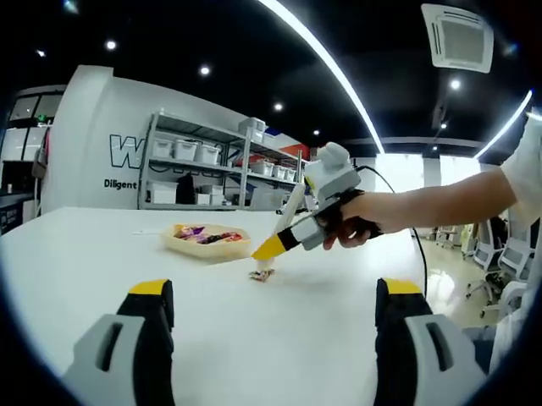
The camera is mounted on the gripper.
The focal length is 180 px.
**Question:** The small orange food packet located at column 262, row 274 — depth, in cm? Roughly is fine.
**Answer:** That's 25 cm.

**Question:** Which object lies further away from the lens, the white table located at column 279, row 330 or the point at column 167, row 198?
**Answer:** The farther one is the point at column 167, row 198.

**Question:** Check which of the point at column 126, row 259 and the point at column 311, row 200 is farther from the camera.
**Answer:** The point at column 311, row 200 is more distant.

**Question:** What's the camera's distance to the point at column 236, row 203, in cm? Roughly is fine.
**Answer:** 288 cm, roughly.

